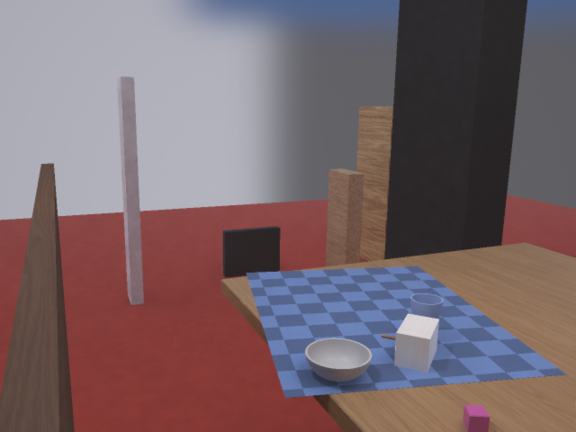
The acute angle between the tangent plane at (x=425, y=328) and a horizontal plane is 0 deg.
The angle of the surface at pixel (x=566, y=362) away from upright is 90 deg.
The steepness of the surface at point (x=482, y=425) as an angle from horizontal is 90 deg.
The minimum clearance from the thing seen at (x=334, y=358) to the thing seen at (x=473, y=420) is 126 millimeters.
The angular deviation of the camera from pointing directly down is 78 deg.
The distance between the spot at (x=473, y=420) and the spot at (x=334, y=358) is 209 millimeters.
